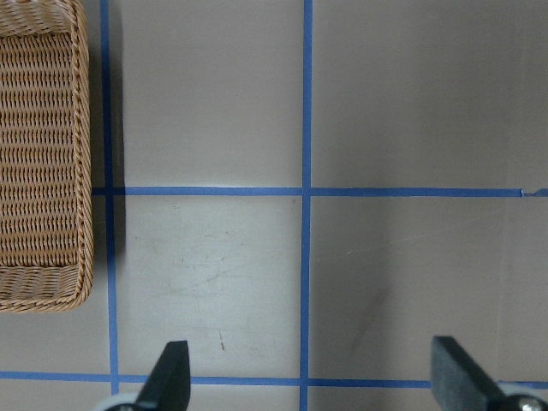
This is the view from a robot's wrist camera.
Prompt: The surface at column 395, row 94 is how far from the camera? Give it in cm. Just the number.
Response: 45.8

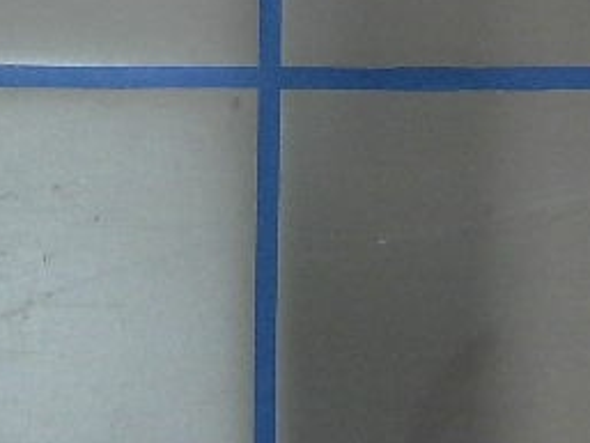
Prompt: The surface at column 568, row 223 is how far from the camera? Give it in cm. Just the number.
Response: 48.9

